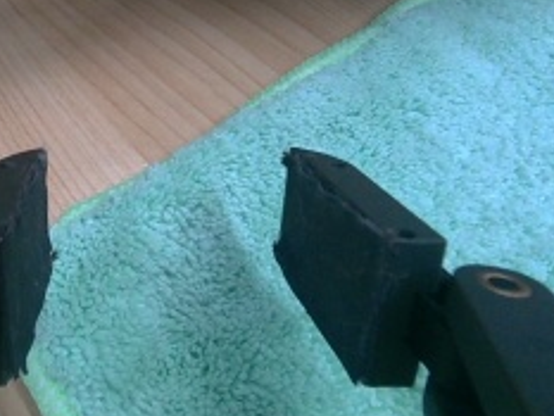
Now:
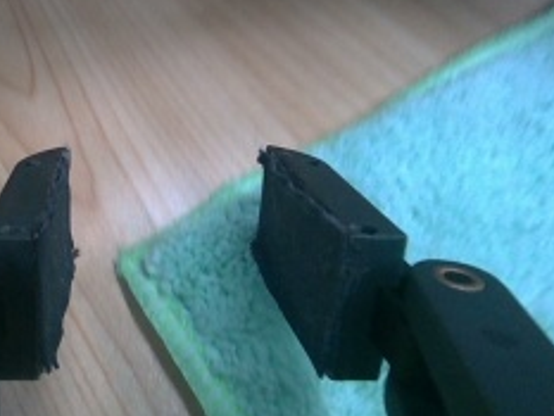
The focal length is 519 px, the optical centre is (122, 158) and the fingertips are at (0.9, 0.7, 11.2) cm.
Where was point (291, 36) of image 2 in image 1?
[145, 66]
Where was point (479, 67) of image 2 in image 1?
[304, 81]
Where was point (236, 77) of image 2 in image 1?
[96, 108]
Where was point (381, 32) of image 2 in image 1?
[224, 55]
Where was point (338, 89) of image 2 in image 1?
[186, 112]
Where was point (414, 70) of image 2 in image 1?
[253, 88]
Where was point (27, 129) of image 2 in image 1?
out of view
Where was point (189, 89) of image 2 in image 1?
[52, 122]
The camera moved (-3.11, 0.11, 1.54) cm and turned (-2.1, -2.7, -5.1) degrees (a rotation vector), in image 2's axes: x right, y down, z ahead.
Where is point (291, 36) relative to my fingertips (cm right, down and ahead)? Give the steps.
In image 1: (145, 66)
Lens distortion: small
Without the rotation = (145, 66) rotated by (2.1, 2.7, 5.1) degrees = (179, 49)
Shift in x = 179 - 291 = -112 px
Pixels from centre = 179 - 122 = 57 px
Depth = (focal length * move right - pixels from centre * move ahead) / shift = (519 * (-3.11) - 57 * 1.54) / (-112) = (-1614.09 - 87.78) / (-112) = -1701.87 / (-112) = 15.2 cm
Right of the camera = (x - centre x) * depth / focal length = (291 - 122) * 15.2 / 519 = 4.9 cm
Down from the camera = (y - centre y) * depth / focal length = (36 - 158) * 15.2 / 519 = -3.6 cm
Offset = (right, down, depth) - fingertips = (4.9, -3.6, 15.2) - (0.9, 0.7, 11.2) = (4.0, -4.3, 4.0) cm
Between the fingers? no
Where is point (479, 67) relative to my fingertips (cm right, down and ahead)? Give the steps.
In image 1: (304, 81)
Lens distortion: small
Without the rotation = (304, 81) rotated by (2.1, 2.7, 5.1) degrees = (340, 78)
Shift in x = 340 - 479 = -139 px
Pixels from centre = 340 - 122 = 218 px
Depth = (focal length * move right - pixels from centre * move ahead) / shift = (519 * (-3.11) - 218 * 1.54) / (-139) = (-1614.09 - 335.72) / (-139) = -1949.81 / (-139) = 14.0 cm
Right of the camera = (x - centre x) * depth / focal length = (479 - 122) * 14.0 / 519 = 9.6 cm
Down from the camera = (y - centre y) * depth / focal length = (67 - 158) * 14.0 / 519 = -2.5 cm
Offset = (right, down, depth) - fingertips = (9.6, -2.5, 14.0) - (0.9, 0.7, 11.2) = (8.7, -3.2, 2.8) cm
Between the fingers? no
